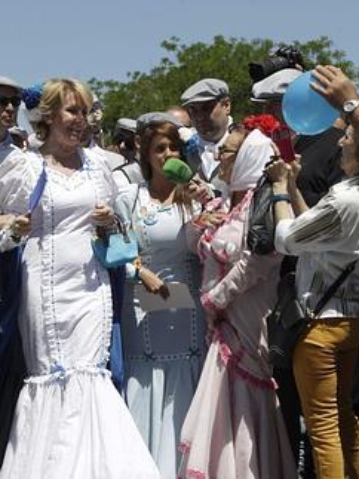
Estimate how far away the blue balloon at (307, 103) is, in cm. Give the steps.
Edges: (289, 83), (324, 131)
Actual span ~ 23.8 cm
Apparent span = sqrt((324 - 289)**2 + (131 - 83)**2) = 59 px
Focal length ~ 1190 px
Distance = focal length * actual span / apparent span = 1190 * 23.8 / 59 = 480.0 cm
